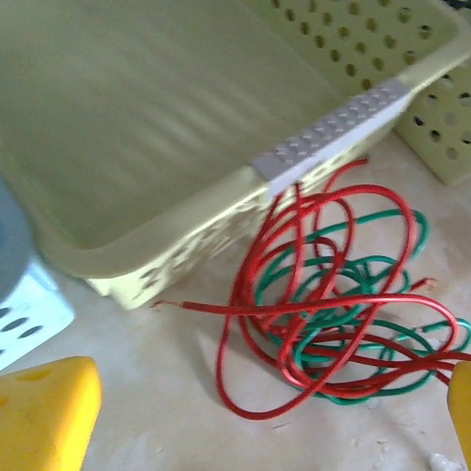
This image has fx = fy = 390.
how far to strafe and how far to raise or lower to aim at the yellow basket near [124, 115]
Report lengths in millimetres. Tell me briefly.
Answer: 87 millimeters left and 39 millimeters up in the gripper frame.
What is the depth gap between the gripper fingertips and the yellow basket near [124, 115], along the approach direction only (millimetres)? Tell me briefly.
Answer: That'd be 162 millimeters.
